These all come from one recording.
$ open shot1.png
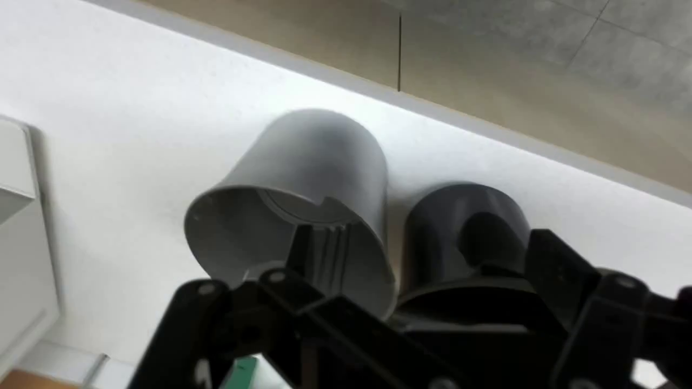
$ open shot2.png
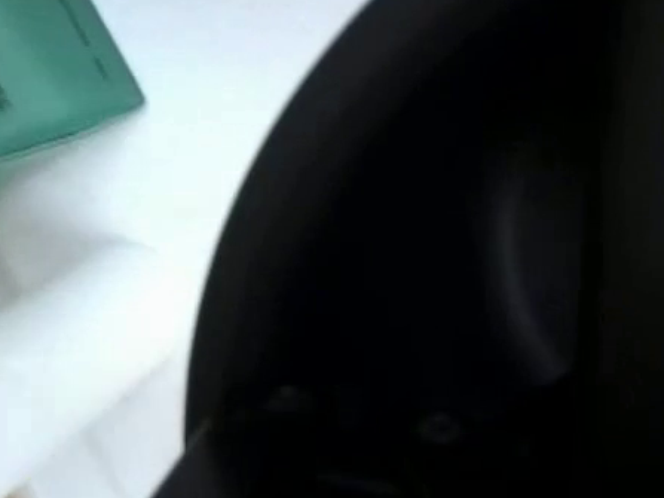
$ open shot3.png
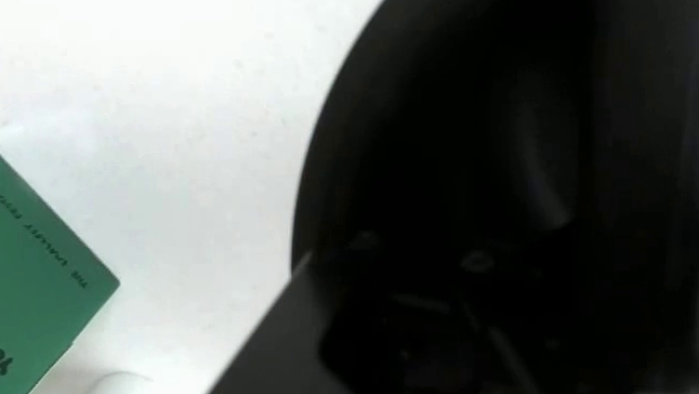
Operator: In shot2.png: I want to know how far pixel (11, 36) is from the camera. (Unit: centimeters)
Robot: 45.7
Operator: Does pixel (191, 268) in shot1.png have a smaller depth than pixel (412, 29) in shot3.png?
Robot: no
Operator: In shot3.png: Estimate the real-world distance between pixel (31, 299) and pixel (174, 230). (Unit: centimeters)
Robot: 8.1
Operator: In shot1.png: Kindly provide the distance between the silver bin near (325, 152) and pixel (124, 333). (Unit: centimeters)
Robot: 55.5
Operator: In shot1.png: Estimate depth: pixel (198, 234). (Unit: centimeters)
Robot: 33.0
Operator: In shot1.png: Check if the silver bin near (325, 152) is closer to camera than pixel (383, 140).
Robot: yes
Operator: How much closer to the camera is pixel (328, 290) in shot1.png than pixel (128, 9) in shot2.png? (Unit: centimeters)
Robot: 12.4
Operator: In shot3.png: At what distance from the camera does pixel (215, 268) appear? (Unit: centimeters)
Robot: 50.4
